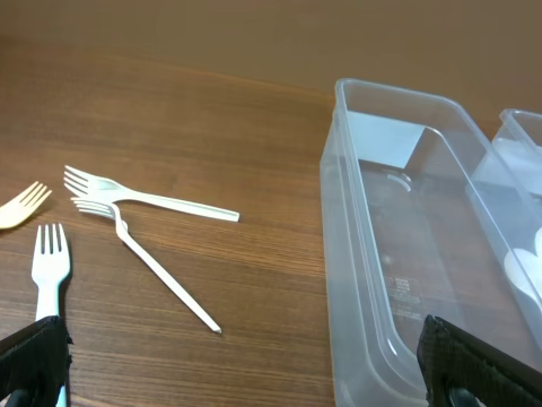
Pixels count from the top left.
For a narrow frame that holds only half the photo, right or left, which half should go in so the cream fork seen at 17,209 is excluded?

right

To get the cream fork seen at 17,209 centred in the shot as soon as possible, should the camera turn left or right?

left

